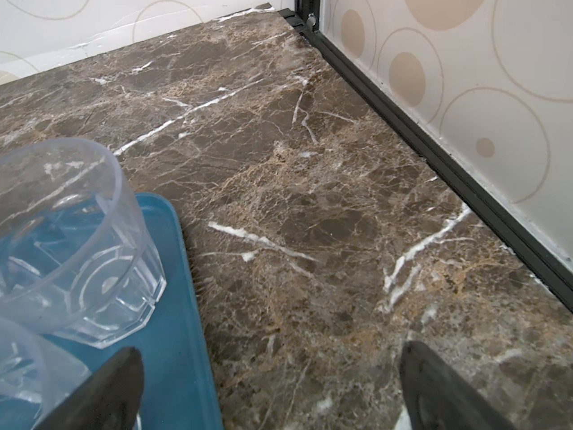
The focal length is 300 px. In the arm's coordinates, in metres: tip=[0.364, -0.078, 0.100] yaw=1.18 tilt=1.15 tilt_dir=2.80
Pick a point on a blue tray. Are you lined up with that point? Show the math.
Blue tray: at (181, 417)
Spot straight below the gripper: (287, 400)
Error right in the image ≈ -0.056 m
Error up in the image ≈ -0.008 m
Image right, in the arm's axes = (cos(yaw), sin(yaw)) = (cos(1.18), sin(1.18)) = (0.381, 0.925)
Image up, in the arm's axes = (-sin(yaw), cos(yaw)) = (-0.925, 0.381)
Move = error right × image right + error up × image up = -0.056 × (0.381, 0.925) + (-0.008) × (-0.925, 0.381) = (-0.014, -0.055) m
Target = tip + move = (0.364, -0.078) + (-0.014, -0.055) = (0.350, -0.133) m
Distance to move = √((-0.014)² + (-0.055)²) = 0.057 m
Lined up (within 0.02 m)? 0.057 ≥ 0.02, so no
